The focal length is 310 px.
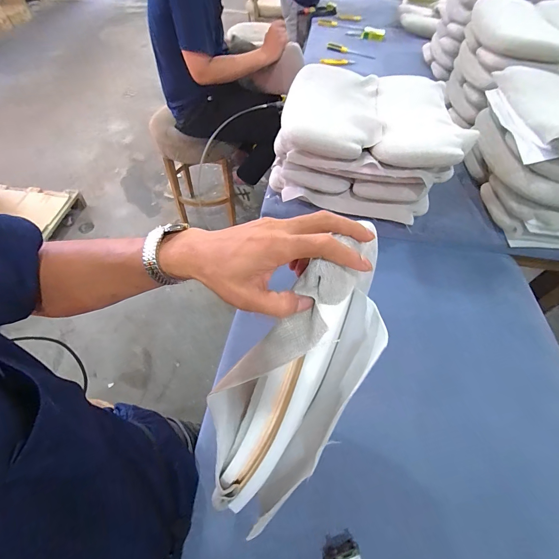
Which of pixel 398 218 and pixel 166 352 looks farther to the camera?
pixel 166 352

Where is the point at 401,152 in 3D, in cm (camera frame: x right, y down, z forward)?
(27.3, -28.5, 69.2)

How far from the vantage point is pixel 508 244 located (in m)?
0.85

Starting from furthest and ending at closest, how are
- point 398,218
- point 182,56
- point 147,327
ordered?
point 147,327 → point 182,56 → point 398,218

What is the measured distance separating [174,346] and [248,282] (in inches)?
52.44

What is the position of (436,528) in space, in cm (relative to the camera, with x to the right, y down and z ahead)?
(26.6, 42.1, 52.2)

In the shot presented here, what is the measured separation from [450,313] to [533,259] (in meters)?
0.36

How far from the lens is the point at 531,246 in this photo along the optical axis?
0.83 meters

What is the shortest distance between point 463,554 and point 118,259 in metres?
0.68

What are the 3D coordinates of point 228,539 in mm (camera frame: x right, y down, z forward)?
(-79, 405, 480)

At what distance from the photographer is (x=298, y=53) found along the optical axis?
120.2 cm

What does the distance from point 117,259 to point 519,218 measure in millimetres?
935

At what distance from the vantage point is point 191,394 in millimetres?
1367

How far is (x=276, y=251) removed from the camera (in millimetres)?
251

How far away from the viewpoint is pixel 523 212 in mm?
781

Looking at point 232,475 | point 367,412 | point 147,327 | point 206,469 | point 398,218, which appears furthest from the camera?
point 147,327

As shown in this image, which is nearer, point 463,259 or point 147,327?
point 463,259

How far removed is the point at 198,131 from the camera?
1431 mm

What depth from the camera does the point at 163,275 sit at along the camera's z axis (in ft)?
0.95

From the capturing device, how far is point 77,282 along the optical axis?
29.8 cm

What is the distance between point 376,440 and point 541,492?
29.1cm

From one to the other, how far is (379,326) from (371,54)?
1878 mm
